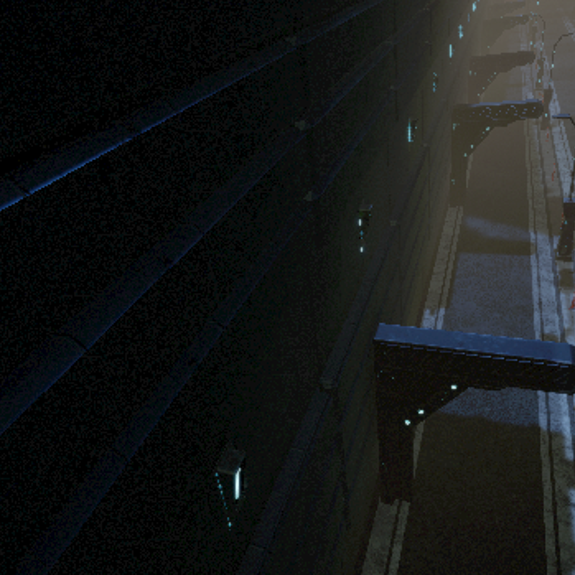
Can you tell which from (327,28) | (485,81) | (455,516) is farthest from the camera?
(485,81)

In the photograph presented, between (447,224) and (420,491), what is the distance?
50.1ft

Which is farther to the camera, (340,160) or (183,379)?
(340,160)

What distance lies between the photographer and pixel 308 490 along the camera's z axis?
7446 millimetres

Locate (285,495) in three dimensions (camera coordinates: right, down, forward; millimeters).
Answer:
(-58, 2606, 6786)

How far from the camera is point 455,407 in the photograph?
1595cm

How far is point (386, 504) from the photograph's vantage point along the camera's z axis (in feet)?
44.0

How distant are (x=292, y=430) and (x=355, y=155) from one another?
4.34 metres

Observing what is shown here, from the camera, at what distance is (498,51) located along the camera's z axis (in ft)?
201

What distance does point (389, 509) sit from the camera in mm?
13288

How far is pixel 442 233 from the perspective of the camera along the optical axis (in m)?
25.3

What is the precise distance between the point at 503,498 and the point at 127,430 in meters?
12.2

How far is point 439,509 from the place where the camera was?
13204 mm

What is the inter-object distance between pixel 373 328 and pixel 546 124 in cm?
3054

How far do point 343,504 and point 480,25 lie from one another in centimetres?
4788

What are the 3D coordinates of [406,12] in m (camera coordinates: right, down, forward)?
(2.58, -6.15, 11.95)

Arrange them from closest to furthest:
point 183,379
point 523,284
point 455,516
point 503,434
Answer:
point 183,379, point 455,516, point 503,434, point 523,284

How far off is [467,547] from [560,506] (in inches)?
98.0

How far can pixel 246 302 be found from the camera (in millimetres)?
4969

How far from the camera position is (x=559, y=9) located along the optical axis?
83074 mm

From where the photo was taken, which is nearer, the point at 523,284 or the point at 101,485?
the point at 101,485

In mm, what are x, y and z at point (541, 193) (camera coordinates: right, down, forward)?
(12379, -4712, 27751)

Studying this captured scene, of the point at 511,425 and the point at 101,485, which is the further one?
the point at 511,425
